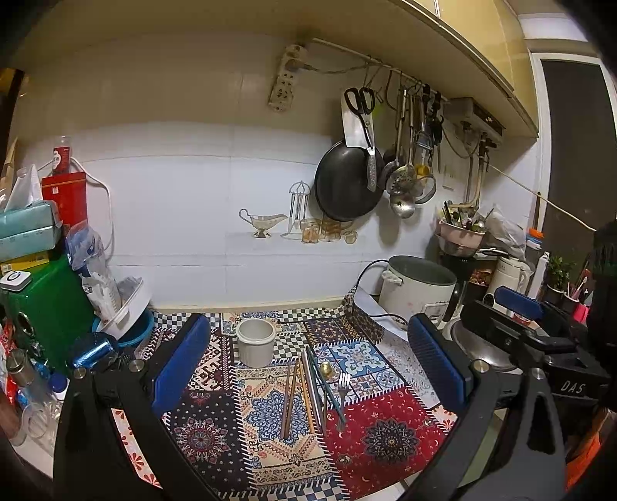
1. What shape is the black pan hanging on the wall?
Round
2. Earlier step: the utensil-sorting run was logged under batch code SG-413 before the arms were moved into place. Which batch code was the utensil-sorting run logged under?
SG-413
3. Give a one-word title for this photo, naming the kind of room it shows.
Kitchen
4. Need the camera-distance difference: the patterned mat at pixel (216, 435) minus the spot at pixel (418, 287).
Around -12.9 inches, I think.
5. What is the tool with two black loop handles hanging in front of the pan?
It is a pair of scissors.
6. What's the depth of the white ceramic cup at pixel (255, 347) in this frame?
Close to 18.6 inches.
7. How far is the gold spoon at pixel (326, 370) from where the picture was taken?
Close to 20.1 inches.
